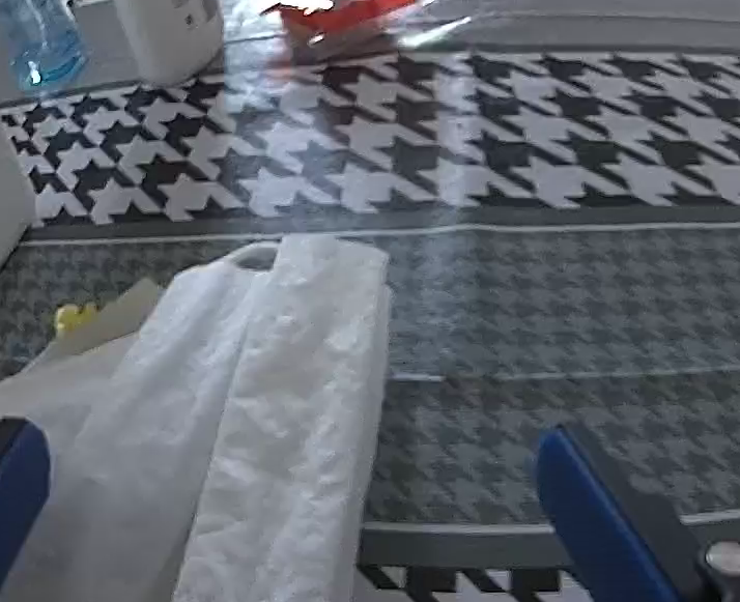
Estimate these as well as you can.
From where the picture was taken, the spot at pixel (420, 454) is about 0.162 meters away.
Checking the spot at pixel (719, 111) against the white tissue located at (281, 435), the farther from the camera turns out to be the spot at pixel (719, 111).
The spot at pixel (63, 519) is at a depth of 0.112 meters.
